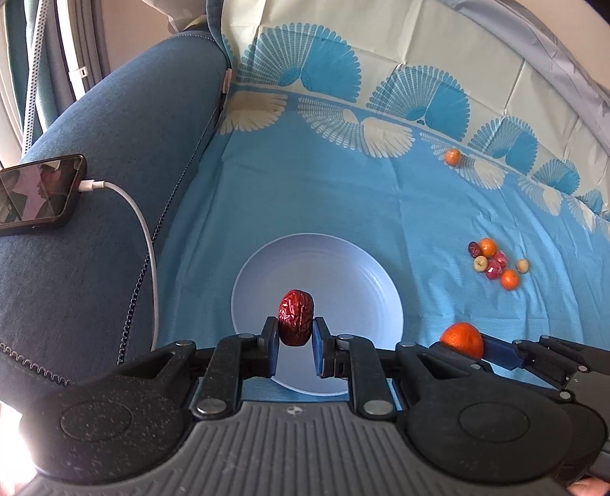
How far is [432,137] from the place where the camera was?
599mm

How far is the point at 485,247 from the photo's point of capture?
16.43 inches

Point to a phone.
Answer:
[38,195]

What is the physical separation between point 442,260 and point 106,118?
1.656ft

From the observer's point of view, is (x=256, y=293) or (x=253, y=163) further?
(x=253, y=163)

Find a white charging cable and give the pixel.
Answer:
(150, 247)

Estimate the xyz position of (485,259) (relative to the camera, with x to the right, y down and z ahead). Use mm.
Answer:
(315, 7, 399)

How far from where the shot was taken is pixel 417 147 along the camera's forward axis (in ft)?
1.874

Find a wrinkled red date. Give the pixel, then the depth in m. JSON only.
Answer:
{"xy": [296, 318], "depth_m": 0.136}

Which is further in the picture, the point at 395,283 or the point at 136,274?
the point at 395,283

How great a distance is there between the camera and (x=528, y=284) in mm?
413

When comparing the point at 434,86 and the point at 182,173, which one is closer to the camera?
the point at 182,173

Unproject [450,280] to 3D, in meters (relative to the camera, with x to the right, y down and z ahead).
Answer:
(0.235, 0.039, 0.390)

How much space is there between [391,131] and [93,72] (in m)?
0.883

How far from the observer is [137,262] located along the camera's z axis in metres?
0.261

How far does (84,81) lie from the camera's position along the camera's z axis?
1.477 feet

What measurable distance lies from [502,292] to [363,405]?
0.478 metres

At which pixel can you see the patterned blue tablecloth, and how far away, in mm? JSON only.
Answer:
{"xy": [343, 183], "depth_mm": 465}

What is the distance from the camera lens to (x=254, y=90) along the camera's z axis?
52.6cm

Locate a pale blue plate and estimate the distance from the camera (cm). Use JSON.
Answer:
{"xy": [343, 275], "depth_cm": 35.7}

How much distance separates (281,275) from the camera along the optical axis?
34.0 cm

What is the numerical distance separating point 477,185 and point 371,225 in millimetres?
347
